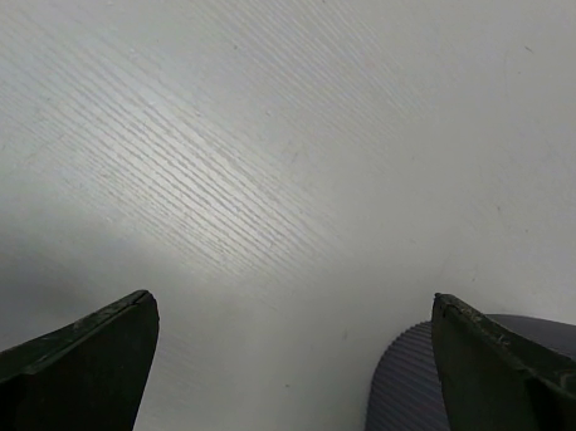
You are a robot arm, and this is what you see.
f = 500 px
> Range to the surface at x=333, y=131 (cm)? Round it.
33 centimetres
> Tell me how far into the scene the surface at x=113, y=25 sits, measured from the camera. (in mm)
275 millimetres
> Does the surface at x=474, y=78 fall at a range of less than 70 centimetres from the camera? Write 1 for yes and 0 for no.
1
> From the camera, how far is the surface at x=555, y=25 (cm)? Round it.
40 centimetres
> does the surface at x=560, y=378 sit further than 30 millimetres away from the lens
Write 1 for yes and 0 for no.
1
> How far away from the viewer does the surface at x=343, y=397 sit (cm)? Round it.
34 centimetres
